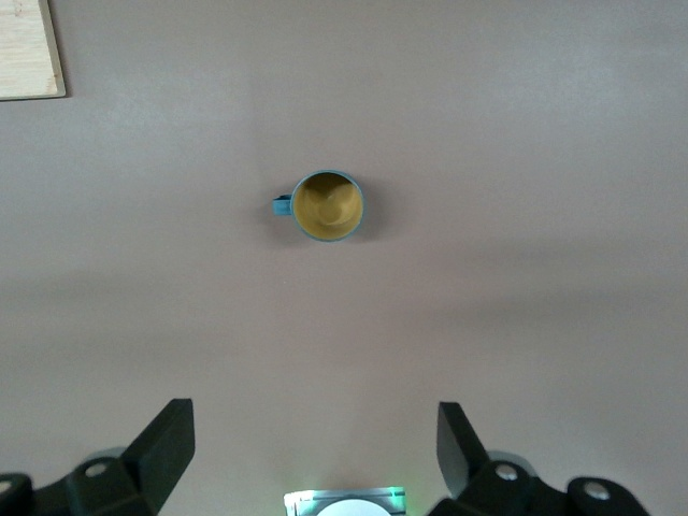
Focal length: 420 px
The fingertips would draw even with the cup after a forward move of 41.1cm.
